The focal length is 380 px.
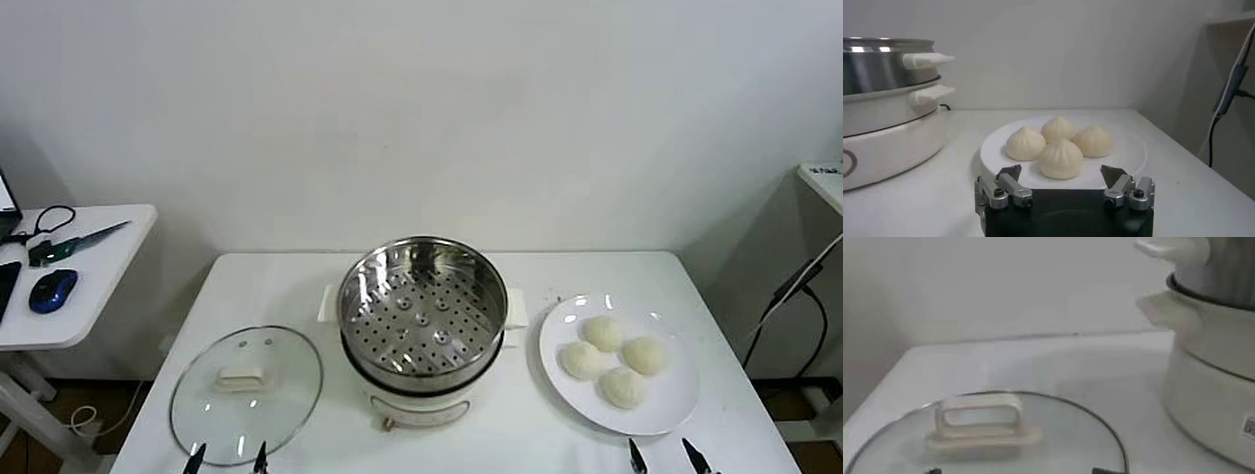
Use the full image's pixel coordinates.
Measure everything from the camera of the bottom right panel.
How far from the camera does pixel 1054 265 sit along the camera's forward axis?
0.678 meters

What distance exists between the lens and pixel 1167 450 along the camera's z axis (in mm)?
387

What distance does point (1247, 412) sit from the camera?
1.086ft

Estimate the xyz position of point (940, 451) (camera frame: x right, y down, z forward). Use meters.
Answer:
(-0.115, 0.102, 0.382)

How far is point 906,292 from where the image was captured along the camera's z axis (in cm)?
68.1

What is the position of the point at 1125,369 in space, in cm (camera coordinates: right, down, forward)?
(11.0, 2.2, 57.4)

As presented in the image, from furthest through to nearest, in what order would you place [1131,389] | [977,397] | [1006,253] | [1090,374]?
1. [1006,253]
2. [1090,374]
3. [1131,389]
4. [977,397]

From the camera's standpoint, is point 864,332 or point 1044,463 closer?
point 1044,463

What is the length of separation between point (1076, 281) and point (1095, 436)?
0.357m

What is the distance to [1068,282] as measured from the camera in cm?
69.1

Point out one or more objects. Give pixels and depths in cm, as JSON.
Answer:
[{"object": "cover", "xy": [983, 452], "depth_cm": 37.9}]

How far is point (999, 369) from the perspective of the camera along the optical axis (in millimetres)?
589

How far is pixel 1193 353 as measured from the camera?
14.75 inches

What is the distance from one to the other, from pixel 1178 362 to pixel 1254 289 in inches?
4.58

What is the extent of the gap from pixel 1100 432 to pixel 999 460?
0.386 feet

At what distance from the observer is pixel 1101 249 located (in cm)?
67.3

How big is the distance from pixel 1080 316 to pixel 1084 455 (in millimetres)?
375
